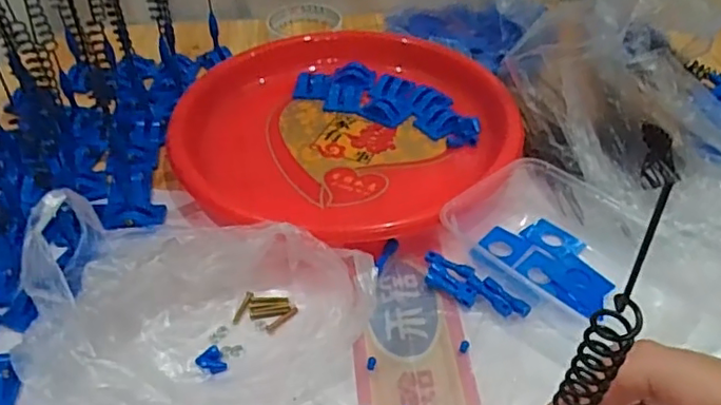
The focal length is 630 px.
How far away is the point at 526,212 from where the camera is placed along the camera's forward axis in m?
0.506

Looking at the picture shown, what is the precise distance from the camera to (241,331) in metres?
0.426

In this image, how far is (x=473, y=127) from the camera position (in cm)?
58.5

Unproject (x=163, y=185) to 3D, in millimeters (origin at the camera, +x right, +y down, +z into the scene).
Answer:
(-173, -15, 555)

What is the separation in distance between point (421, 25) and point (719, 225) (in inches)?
14.11

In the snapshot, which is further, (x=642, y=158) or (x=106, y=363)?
(x=642, y=158)

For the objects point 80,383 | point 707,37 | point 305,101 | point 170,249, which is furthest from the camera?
point 305,101

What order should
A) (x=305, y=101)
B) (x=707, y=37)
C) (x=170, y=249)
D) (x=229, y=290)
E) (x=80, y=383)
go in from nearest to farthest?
(x=80, y=383) → (x=170, y=249) → (x=229, y=290) → (x=707, y=37) → (x=305, y=101)

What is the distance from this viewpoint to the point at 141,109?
2.008ft

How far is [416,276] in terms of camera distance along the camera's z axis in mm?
462

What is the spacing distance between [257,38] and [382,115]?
22.2 centimetres

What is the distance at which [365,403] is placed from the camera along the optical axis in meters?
0.381

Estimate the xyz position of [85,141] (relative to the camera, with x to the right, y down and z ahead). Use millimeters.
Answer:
(-248, -55, 571)

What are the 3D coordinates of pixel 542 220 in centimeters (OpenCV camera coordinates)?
(14.2, 1.4, 49.3)

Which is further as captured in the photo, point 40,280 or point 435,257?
point 435,257

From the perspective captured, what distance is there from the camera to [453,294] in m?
0.434

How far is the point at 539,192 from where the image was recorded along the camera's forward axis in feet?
1.713

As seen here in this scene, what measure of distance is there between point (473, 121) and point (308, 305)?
25.0 cm

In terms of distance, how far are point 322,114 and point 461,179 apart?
0.533 ft

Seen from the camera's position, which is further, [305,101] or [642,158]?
[305,101]

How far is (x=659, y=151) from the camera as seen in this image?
536 mm

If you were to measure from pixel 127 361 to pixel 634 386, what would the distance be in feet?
0.958

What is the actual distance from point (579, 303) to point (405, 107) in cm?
26.8
